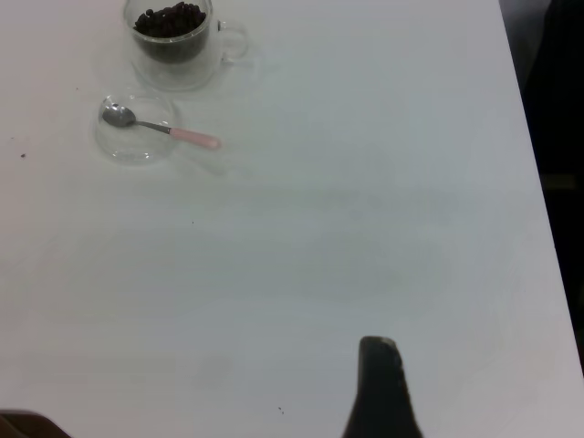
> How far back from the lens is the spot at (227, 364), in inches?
roughly 18.0 inches
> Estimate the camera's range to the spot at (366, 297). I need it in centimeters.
roughly 48.9 centimeters
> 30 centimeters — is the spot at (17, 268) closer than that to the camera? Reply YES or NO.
NO
